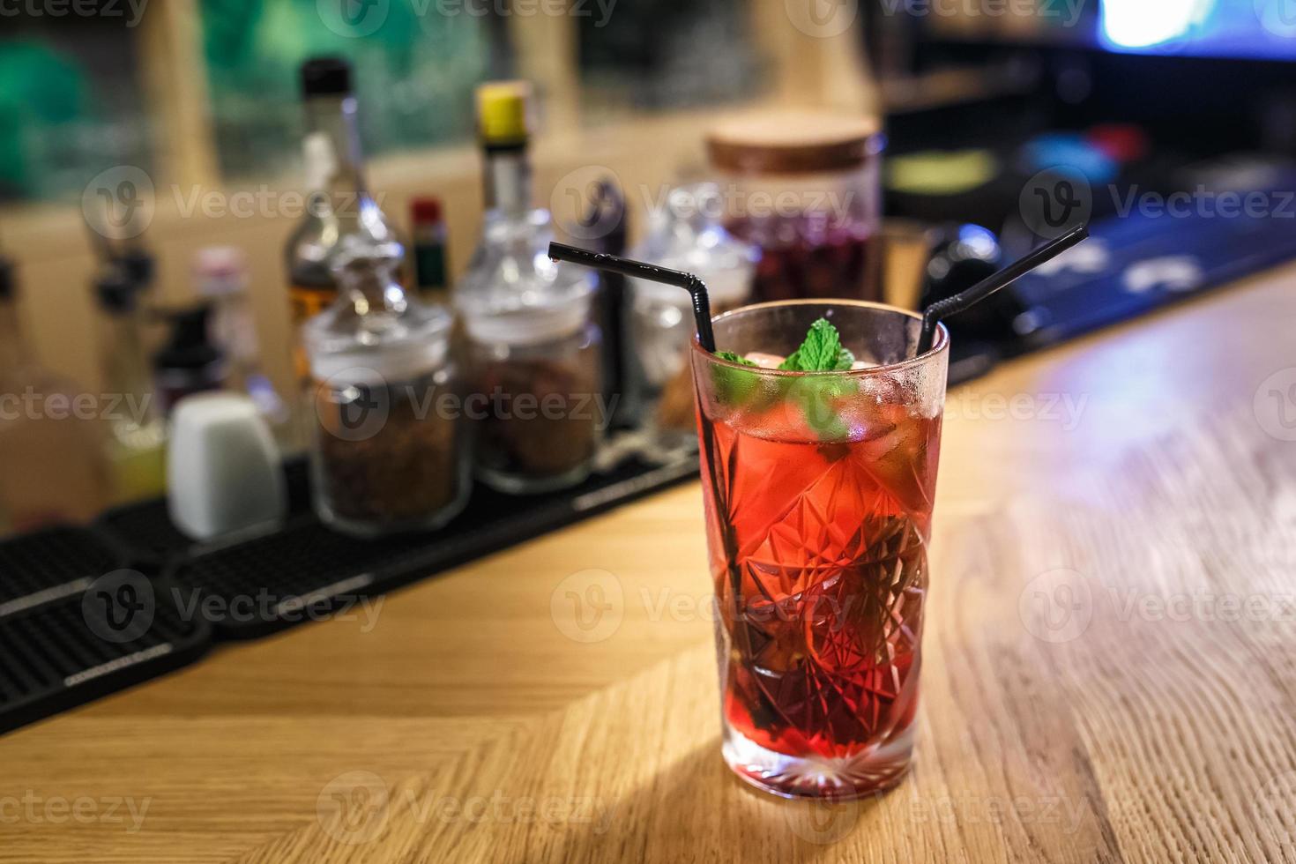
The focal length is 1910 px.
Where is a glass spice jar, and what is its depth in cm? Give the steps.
Position in the image: (383, 402)
Opposite edges: (367, 242), (398, 532)
Span in the image = √((398 − 367)² + (532 − 242)²) = 292 px
Physical span ≈ 13.7 cm
Depth = focal length × physical span ÷ span in the image = 1910 × 13.7 ÷ 292 = 89.6 cm
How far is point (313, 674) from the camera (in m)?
0.796
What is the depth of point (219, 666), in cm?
80.6
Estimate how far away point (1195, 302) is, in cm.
121.9
